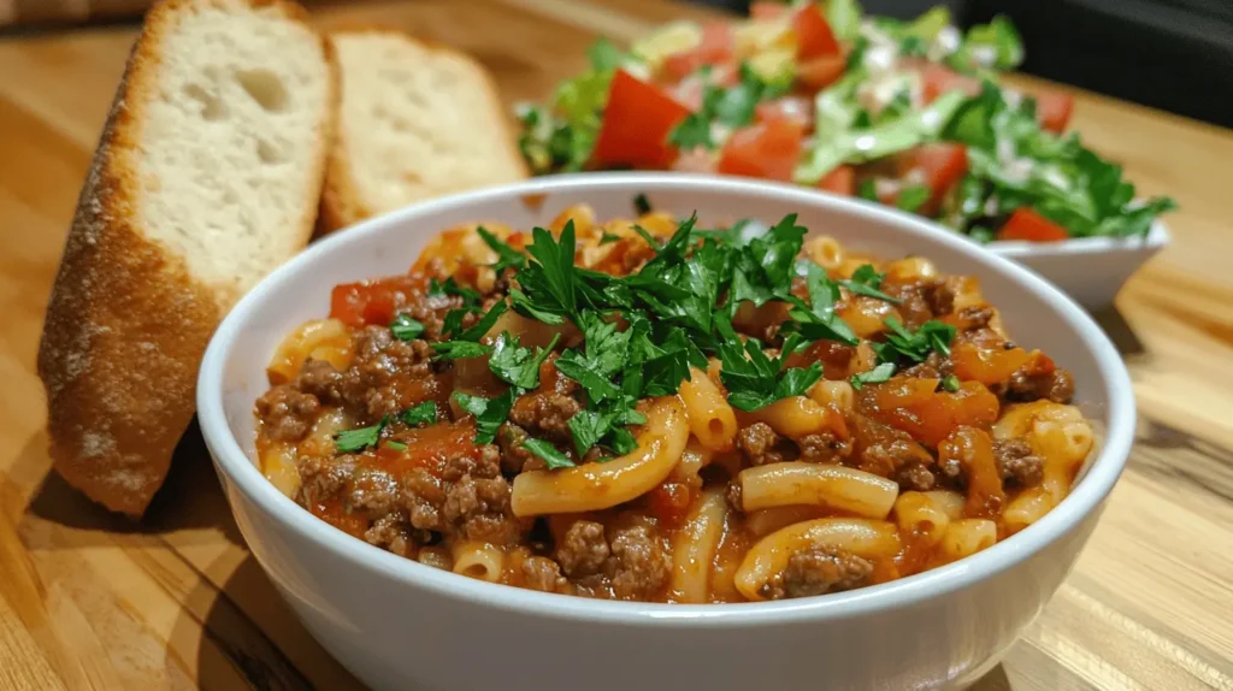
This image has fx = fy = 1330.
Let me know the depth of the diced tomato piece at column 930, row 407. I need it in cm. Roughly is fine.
Seen from the camera, the diced tomato piece at column 930, row 407 lies at a depth of 24 centimetres.
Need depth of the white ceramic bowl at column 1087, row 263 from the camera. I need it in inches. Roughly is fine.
The white ceramic bowl at column 1087, row 263 lies at roughly 14 inches from the camera.
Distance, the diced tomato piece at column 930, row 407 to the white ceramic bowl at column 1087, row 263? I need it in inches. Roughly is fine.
The straight-line distance between the diced tomato piece at column 930, row 407 and the white ceramic bowl at column 1087, row 263 is 5 inches.
